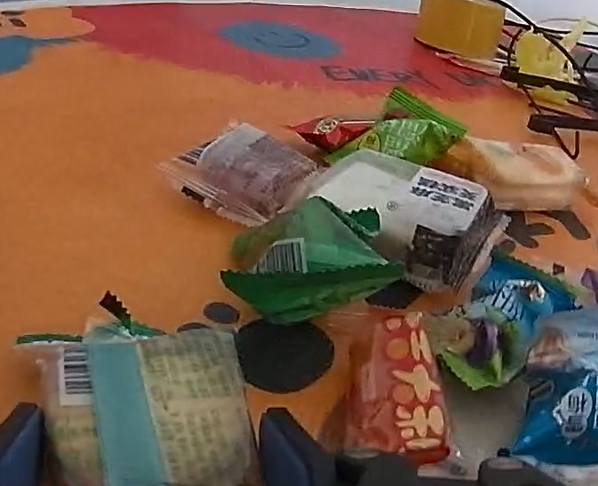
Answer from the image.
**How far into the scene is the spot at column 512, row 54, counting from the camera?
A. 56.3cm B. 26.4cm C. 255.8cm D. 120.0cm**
A.

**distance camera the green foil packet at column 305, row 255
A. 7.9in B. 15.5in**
A.

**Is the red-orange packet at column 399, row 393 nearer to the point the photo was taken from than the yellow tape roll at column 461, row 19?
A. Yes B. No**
A.

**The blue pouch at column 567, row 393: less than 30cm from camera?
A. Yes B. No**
A.

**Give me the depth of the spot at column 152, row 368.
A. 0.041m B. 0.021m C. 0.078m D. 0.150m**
D.

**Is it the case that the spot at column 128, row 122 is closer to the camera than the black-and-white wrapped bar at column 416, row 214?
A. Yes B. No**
B.

